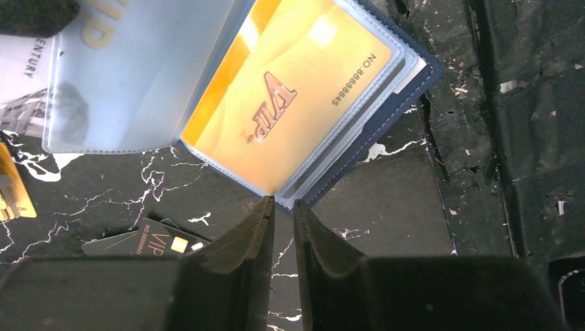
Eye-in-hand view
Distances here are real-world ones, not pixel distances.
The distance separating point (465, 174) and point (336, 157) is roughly 7.6 centimetres.
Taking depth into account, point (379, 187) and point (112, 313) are 14.3 centimetres apart.
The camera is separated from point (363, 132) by 13.3 centimetres.
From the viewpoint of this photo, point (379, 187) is 15.7 centimetres away.
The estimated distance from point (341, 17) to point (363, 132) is 4.8 centimetres.
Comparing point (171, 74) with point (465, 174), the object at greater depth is point (465, 174).
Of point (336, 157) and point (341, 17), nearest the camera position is point (341, 17).
